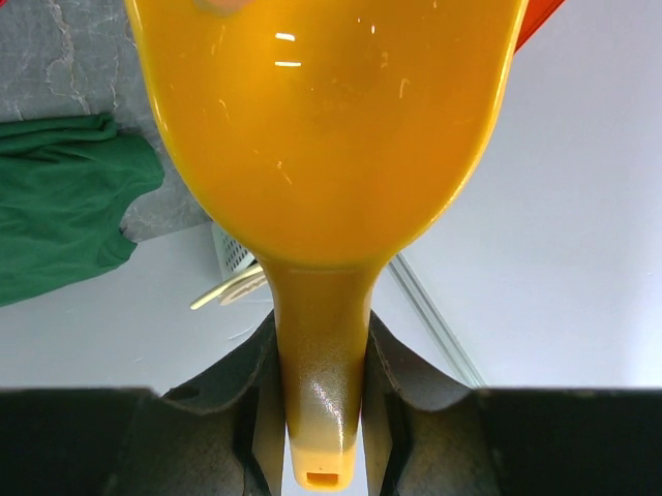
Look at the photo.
(1) I wonder if pixel 592,64 is further away from the camera than pixel 112,56. True or false?
Solution: true
(2) So how far is pixel 356,336 from pixel 87,104? (Unit: metres) Roughly is fine. Leave out the unit.
Solution: 0.28
(3) Tell me the distance from the viewpoint to pixel 356,336. (Unit: metres) Roughly is fine. Leave out the unit.
Solution: 0.10
(4) Find the depth of pixel 296,158. (Unit: metres) Roughly is fine. Leave out the unit.
Solution: 0.07
(5) Is pixel 313,184 nearer the camera than pixel 331,451, or is it the reverse?
Solution: pixel 313,184
(6) Find the distance between pixel 87,104 and the camera. (Unit: metres) Roughly is fine. Leave out the unit.
Solution: 0.28
